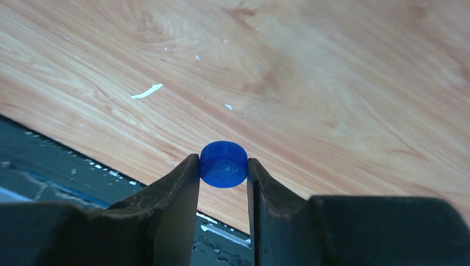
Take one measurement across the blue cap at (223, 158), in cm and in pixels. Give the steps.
Physical span ≈ 2.8 cm
Opposite edges: (223, 141), (223, 187)
Apparent span = 187 − 141 = 46 px
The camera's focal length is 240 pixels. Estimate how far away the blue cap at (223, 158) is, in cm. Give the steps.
Distance = focal length × physical span / apparent span = 240 × 2.8 / 46 = 14.6 cm
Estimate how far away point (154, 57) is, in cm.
18.5
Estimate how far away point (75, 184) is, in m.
0.284
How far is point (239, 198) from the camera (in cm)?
25.6
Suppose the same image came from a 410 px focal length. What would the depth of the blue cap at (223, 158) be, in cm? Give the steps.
Distance = focal length × physical span / apparent span = 410 × 2.8 / 46 = 25.0 cm
